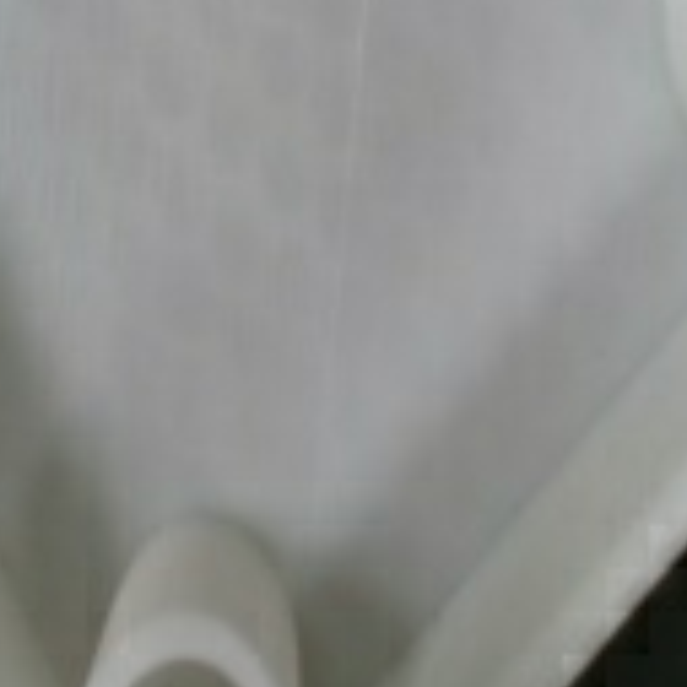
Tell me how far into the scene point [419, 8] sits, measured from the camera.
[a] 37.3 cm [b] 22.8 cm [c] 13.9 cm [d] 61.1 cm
c

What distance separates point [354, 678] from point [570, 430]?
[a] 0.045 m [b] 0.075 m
a

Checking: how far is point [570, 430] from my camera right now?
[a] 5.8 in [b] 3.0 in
a

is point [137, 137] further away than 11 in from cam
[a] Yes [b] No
b

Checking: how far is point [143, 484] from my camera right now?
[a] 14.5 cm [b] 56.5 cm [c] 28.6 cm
a

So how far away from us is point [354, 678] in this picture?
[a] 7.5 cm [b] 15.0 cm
b

